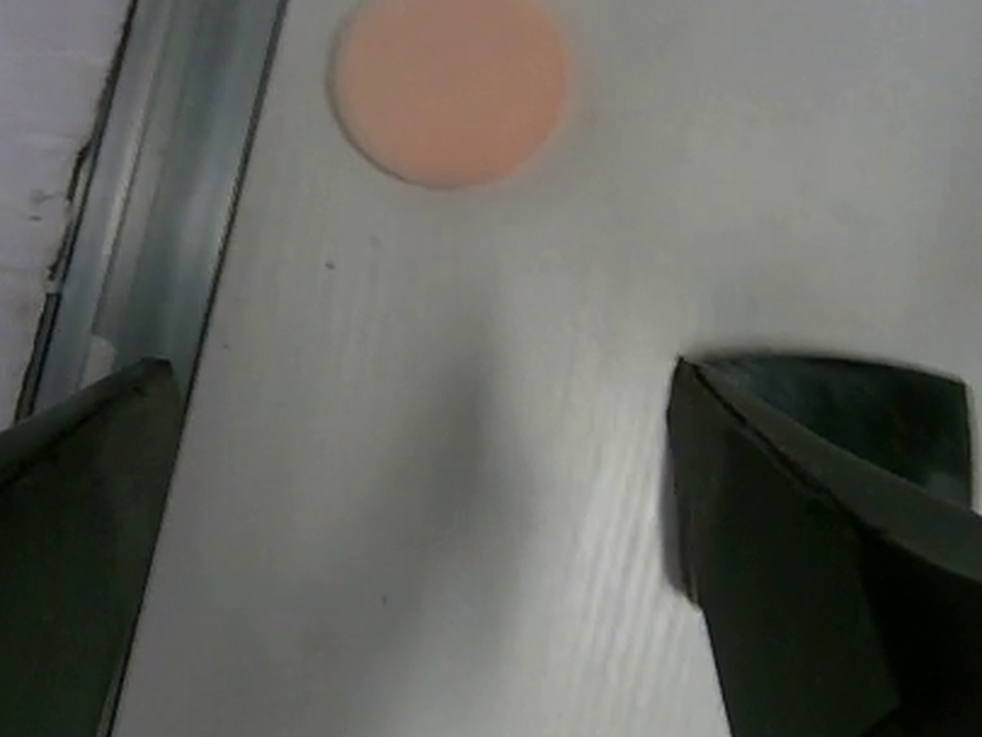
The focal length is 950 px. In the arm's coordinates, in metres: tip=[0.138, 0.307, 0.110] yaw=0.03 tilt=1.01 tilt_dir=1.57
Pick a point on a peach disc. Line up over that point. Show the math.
Peach disc: pixel (452, 76)
Going straight down, the gripper lands at: (420, 389)
Error right in the picture ≈ 0.006 m
Error up in the picture ≈ 0.080 m
Picture right, in the arm's axes = (cos(yaw), sin(yaw)) = (cos(0.03), sin(0.03)) = (1.000, 0.030)
Picture up, in the arm's axes = (-sin(yaw), cos(yaw)) = (-0.030, 1.000)
Move = error right × picture right + error up × picture up = 0.006 × (1.000, 0.030) + 0.080 × (-0.030, 1.000) = (0.004, 0.080) m
Goal = tip + move = (0.138, 0.307) + (0.004, 0.080) = (0.142, 0.387) m
Distance to move = √(0.004² + 0.080²) = 0.080 m
Already lined up (within 0.02 m)? 0.080 ≥ 0.02, so no
